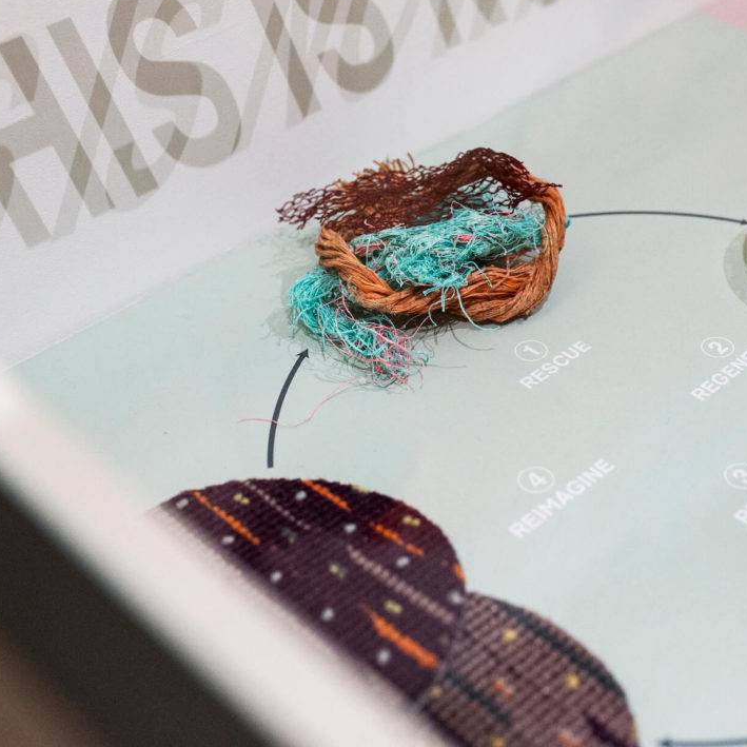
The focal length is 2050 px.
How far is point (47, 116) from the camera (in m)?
0.810
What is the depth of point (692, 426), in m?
0.812
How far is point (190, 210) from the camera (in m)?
0.876
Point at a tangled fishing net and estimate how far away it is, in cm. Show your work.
Position in the image: (425, 254)
Edge pixels: (291, 306), (561, 203)
Span in the image = √((561 − 291)² + (306 − 203)²) = 289 px
Actual span ≈ 12.0 cm
Depth = focal length × actual span ÷ span in the image = 2050 × 12.0 ÷ 289 = 85.1 cm
